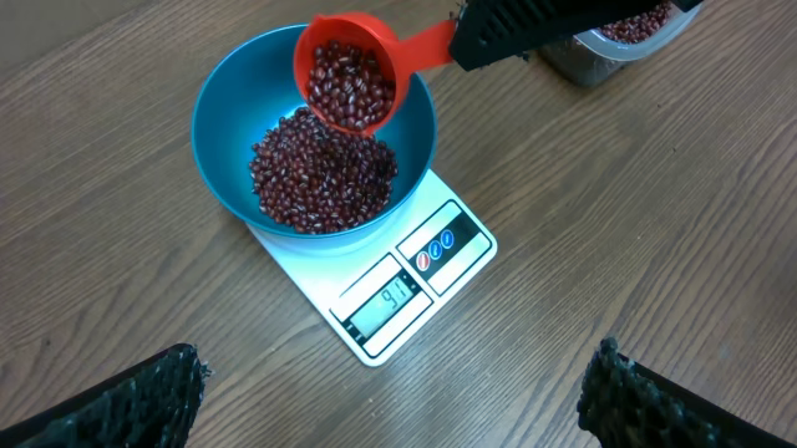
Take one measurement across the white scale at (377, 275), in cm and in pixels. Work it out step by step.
Actual size ≈ 15.1 cm
Edge pixels: (310, 300), (444, 183)
Size in the image = √((444 - 310)² + (300 - 183)²) = 178 px
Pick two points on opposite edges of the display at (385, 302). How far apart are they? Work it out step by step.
Actual size ≈ 5.1 cm
Edge pixels: (358, 328), (405, 284)
Size in the image = √((405 - 358)² + (328 - 284)²) = 64 px
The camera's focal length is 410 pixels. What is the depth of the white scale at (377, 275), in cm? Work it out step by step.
Depth = focal length · actual size / size in the image = 410 · 15.1 / 178 = 34.8 cm
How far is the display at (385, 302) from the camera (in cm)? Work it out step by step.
Depth = focal length · actual size / size in the image = 410 · 5.1 / 64 = 32.7 cm
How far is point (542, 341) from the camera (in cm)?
34.5
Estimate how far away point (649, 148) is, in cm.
41.7
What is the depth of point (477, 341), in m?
0.34
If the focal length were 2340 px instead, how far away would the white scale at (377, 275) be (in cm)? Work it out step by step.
Depth = focal length · actual size / size in the image = 2340 · 15.1 / 178 = 198.5 cm
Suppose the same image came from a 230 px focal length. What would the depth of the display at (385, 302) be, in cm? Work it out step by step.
Depth = focal length · actual size / size in the image = 230 · 5.1 / 64 = 18.3 cm
